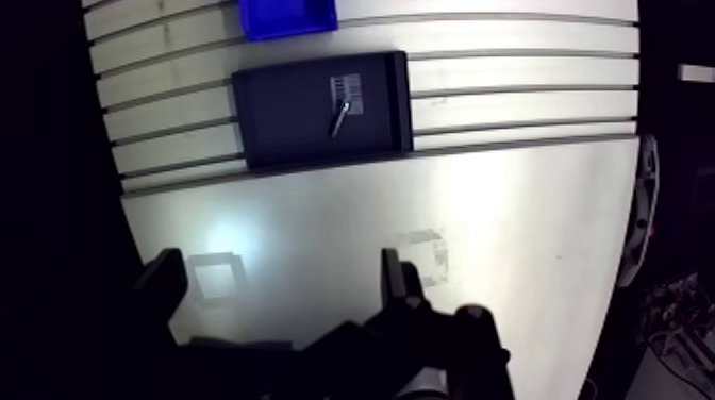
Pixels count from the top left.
| the spot at <101, 36> depth estimate | 44.2 centimetres |
| farther one between the spot at <250, 143> and the spot at <580, 375> | The spot at <580, 375> |
| the spot at <327, 329> observed depth | 63.2 centimetres |
| depth at the spot at <172, 337> | 62.7 centimetres |
| camera range to the spot at <625, 229> | 58.3 centimetres |
| viewer distance to the spot at <382, 70> | 48.0 centimetres |
| direct distance the spot at <327, 329>–the spot at <625, 229> | 53.1 centimetres |
